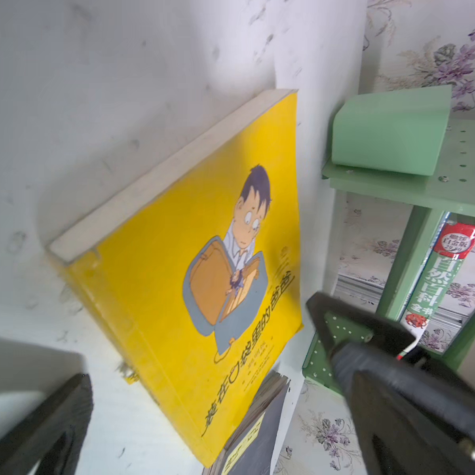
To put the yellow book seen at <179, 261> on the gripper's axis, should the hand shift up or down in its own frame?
To aim directly at the yellow book seen at <179, 261>, the end effector must shift, in its own frame, up.

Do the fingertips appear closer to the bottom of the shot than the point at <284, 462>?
No.

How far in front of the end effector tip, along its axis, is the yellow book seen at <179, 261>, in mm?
The forward distance from the fingertips along the approach axis to the yellow book seen at <179, 261> is 26mm.

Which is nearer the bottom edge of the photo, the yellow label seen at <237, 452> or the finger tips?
The yellow label seen at <237, 452> is nearer the bottom of the photo than the finger tips.

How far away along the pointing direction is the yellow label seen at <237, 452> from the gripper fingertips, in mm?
Along the gripper's pointing direction, the yellow label seen at <237, 452> lies ahead of the fingertips by 82mm.

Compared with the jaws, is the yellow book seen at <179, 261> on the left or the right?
With the gripper as reference, the yellow book seen at <179, 261> sits to the left.

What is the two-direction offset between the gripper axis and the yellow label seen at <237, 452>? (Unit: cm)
In the tool frame, pointing the fingers straight at the yellow label seen at <237, 452> calls for a shift of 1.4cm right and 21.1cm down.

